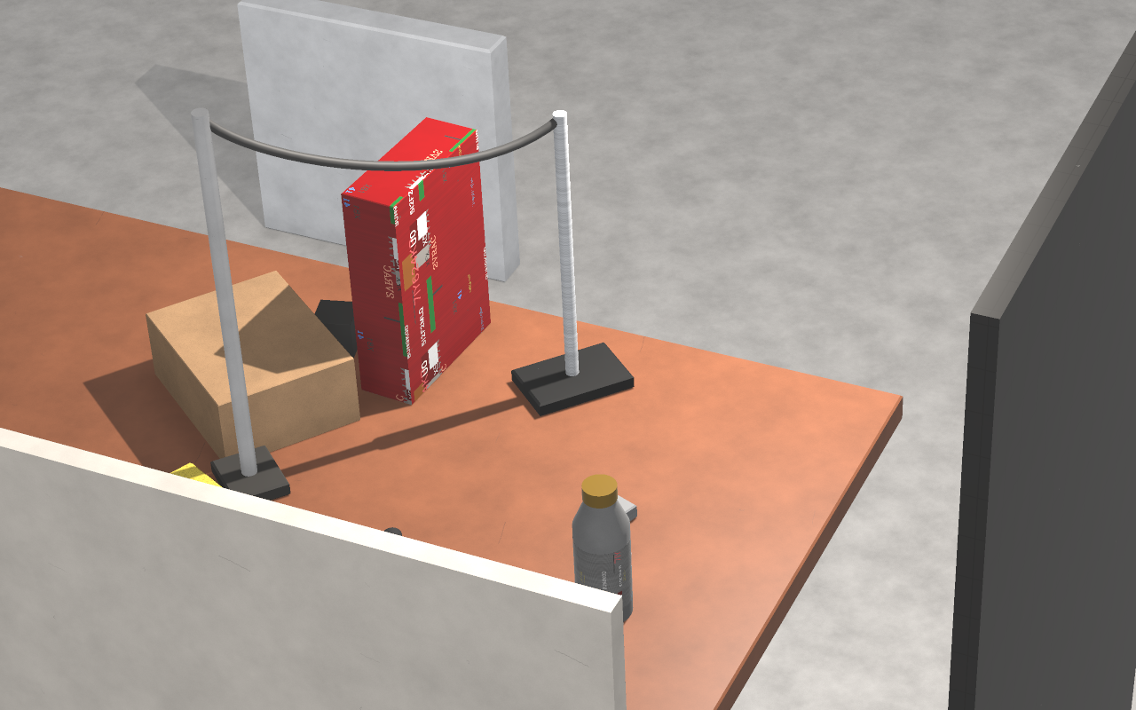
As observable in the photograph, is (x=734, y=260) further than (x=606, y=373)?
Yes

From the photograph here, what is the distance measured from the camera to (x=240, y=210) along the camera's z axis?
4.446 metres

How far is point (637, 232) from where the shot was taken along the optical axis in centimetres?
434.2

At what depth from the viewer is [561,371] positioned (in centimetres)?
259.2

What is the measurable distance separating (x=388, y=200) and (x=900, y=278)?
6.152 feet

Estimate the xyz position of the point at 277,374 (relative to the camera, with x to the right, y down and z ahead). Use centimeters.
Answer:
(-27.1, 1.8, 250.7)

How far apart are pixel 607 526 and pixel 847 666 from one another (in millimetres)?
1301

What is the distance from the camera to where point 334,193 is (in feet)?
14.071

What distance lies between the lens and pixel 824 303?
4.159 m

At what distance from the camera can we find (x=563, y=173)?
2.451m

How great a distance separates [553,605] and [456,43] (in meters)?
2.204

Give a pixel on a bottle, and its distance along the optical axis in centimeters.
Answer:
(603, 540), 225.5 centimeters

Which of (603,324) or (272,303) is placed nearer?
(272,303)

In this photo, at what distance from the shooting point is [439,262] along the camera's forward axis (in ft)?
8.392

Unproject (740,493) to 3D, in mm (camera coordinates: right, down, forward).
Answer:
(158, 126, 2452)

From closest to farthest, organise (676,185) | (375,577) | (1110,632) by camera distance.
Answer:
(375,577)
(1110,632)
(676,185)

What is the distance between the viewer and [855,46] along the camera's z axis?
15.784 ft

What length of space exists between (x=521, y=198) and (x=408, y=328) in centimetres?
192.2
